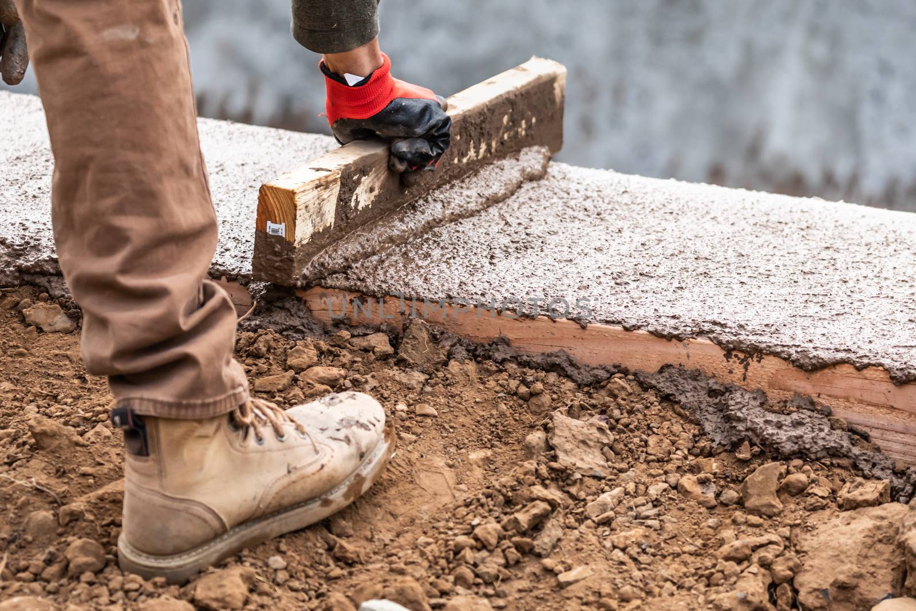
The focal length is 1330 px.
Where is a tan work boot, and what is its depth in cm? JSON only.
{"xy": [241, 477], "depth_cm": 114.5}
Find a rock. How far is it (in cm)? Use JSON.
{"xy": [581, 444], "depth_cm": 131.0}
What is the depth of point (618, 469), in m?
1.301
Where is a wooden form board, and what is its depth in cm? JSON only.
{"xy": [381, 189], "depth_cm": 159.4}
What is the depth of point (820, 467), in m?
1.294
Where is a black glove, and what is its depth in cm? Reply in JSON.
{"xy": [389, 116], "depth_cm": 158.7}
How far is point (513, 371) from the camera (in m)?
1.420
